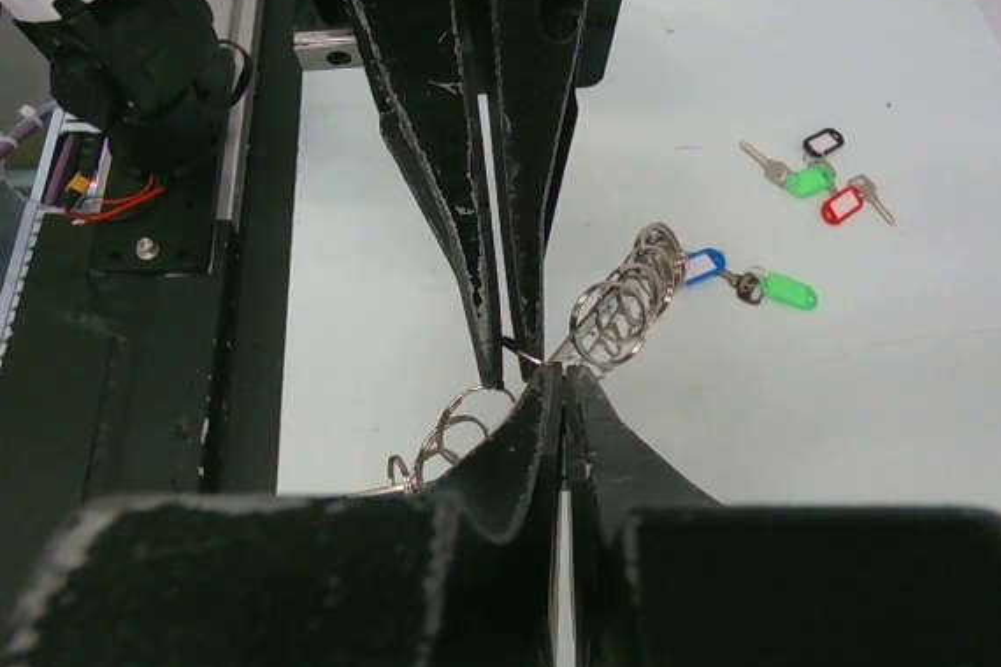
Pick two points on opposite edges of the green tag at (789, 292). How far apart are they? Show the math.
Actual span ≈ 4.6 cm
Edges: (763, 282), (817, 303)
Apparent span = √((817 - 763)² + (303 - 282)²) = 58 px
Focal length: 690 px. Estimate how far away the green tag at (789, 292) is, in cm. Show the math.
Distance = focal length · actual span / apparent span = 690 · 4.6 / 58 = 54.7 cm
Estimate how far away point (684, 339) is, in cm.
49.9
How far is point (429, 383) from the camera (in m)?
0.45
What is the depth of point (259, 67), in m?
0.55
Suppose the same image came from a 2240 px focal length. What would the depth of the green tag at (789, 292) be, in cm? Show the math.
Distance = focal length · actual span / apparent span = 2240 · 4.6 / 58 = 177.7 cm
